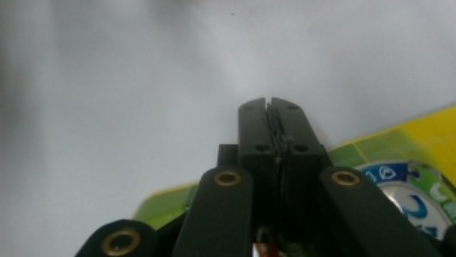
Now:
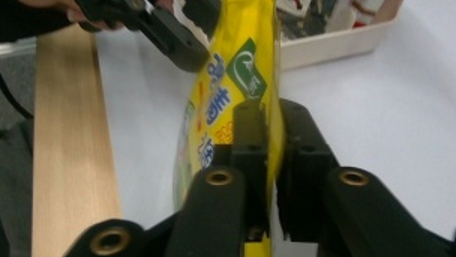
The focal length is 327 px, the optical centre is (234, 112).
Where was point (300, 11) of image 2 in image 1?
out of view
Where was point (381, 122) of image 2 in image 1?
out of view
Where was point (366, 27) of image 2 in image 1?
out of view
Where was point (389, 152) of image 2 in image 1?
out of view
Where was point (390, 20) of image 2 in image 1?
out of view
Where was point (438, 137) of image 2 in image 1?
out of view
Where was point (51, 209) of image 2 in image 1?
out of view
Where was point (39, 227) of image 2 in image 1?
out of view
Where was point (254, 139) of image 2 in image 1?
on the gripper
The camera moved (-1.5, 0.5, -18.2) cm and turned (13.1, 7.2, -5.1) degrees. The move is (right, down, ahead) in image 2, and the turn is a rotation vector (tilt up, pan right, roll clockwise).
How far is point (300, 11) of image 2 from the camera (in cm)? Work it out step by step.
Same point in image 1: out of view, so can't triangulate
Estimated depth ≈ 31.9 cm
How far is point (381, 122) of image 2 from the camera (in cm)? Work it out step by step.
Same point in image 1: out of view, so can't triangulate
Estimated depth ≈ 32.1 cm
